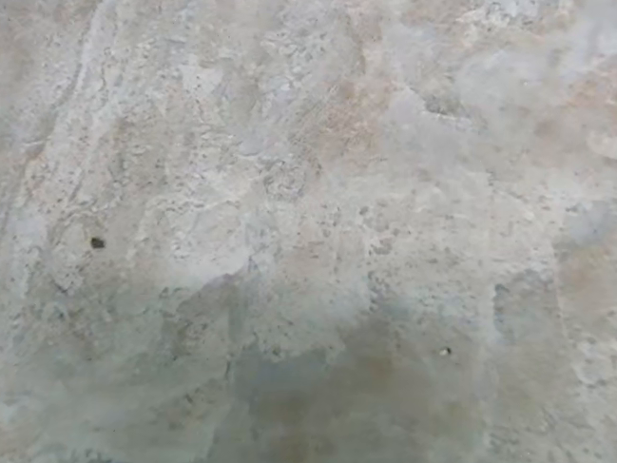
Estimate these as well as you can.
Of the surface at 329,436 and the surface at 463,175, which is a longer way from the camera? surface at 463,175
From where this photo was taken, how far away is the surface at 95,350 (inches)? Digits only. 6.9
What's the depth of the surface at 556,308 in this frame (inches)? Digits only. 6.9
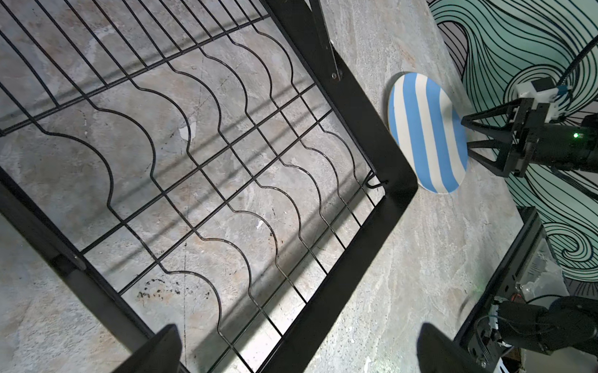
Of the surface at 188,87 and the surface at 430,29, which is a longer way from the camera? surface at 430,29
From where this photo was taken, how far away is the surface at 155,195 (inches)? Digits only. 8.2
What's the depth of the surface at 301,324 in this frame (inches)? Digits only. 9.5
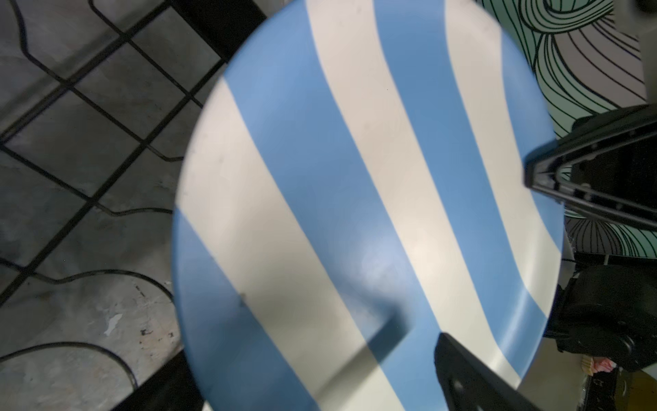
Of the surface at 202,340 and the surface at 78,44, which is a longer way from the camera? surface at 78,44
From where this photo was taken, how far away is the surface at 372,90 (inches)? Digits only. 3.4
What's the depth of the surface at 349,75 in this frame (inches)? Digits only. 3.2
